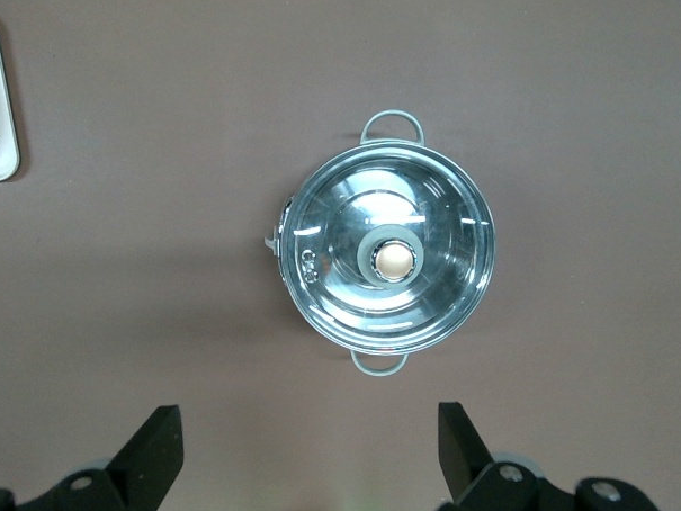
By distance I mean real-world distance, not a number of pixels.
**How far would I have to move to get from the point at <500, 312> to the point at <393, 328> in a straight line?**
7.3 inches

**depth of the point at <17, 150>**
23.0 inches

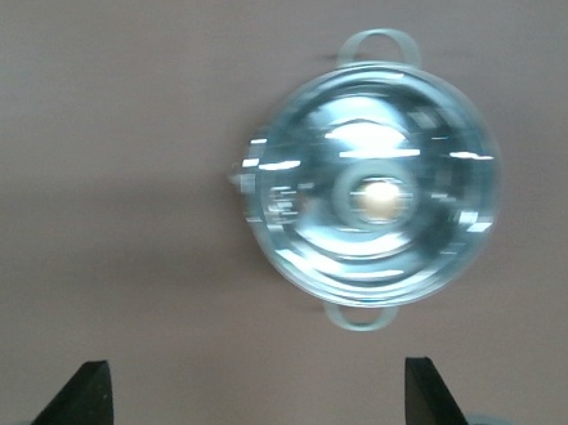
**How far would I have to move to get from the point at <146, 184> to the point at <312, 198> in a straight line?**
8.3 inches

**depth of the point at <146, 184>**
24.5 inches

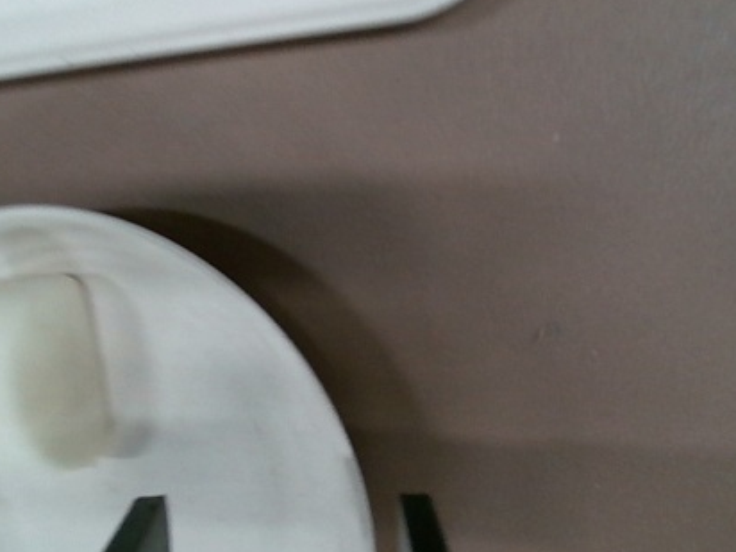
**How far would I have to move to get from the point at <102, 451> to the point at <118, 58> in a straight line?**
4.7 inches

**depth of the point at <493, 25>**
6.7 inches

